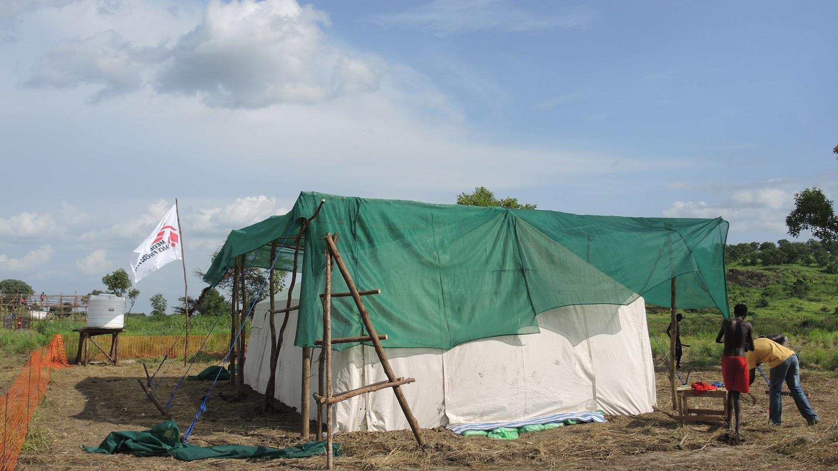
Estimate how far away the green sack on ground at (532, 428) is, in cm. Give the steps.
Edges: (518, 431), (543, 426)
Physical size ≈ 35.8 cm
Apparent size = √((543 - 518)² + (431 - 426)²) = 25 px
Focal length ≈ 610 px
Depth = focal length × physical size / apparent size = 610 × 35.8 / 25 = 873.5 cm
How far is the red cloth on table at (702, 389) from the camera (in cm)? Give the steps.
Edges: (693, 394), (717, 387)
Physical size ≈ 34.1 cm
Apparent size = √((717 - 693)² + (394 - 387)²) = 25 px
Depth = focal length × physical size / apparent size = 610 × 34.1 / 25 = 832.0 cm
